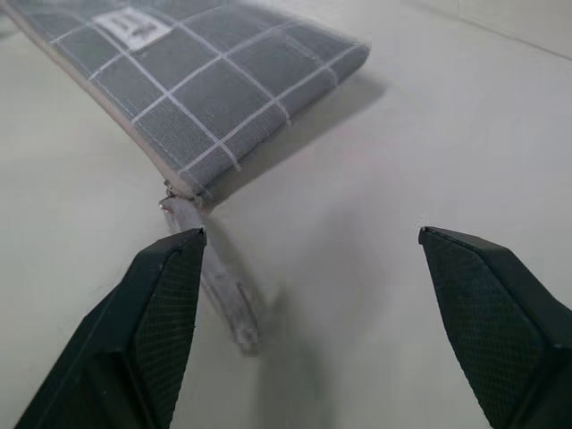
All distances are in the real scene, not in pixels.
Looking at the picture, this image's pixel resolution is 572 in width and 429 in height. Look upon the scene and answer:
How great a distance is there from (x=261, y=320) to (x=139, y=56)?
14.8cm

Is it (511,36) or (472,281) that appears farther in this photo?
(511,36)

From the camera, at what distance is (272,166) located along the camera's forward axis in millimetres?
165

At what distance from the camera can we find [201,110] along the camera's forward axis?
6.34 inches

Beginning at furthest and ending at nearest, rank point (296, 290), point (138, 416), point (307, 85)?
point (307, 85), point (296, 290), point (138, 416)

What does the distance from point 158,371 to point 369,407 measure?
69mm

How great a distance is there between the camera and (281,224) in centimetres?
14.7

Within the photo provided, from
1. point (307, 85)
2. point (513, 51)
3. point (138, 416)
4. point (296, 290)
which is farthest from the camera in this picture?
point (513, 51)

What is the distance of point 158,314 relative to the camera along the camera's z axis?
66 millimetres

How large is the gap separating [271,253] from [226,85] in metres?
0.086

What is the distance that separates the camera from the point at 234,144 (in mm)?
155

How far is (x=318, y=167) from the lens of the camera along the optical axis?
0.541ft

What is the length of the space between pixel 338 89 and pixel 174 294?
0.521ft

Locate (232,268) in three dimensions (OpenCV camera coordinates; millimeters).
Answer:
(-19, 21, 135)

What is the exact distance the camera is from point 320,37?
0.191 metres

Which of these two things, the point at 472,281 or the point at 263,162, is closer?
the point at 472,281

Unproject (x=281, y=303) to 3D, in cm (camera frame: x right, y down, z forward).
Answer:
(0.0, 3.2, 12.7)

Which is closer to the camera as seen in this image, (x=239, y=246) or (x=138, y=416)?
(x=138, y=416)

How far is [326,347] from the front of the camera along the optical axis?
11.8 cm

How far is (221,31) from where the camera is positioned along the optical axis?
0.193m

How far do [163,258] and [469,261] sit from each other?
6.6 centimetres

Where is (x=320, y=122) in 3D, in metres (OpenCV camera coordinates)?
(0.020, -0.047, 0.181)

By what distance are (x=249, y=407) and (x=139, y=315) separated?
0.063m
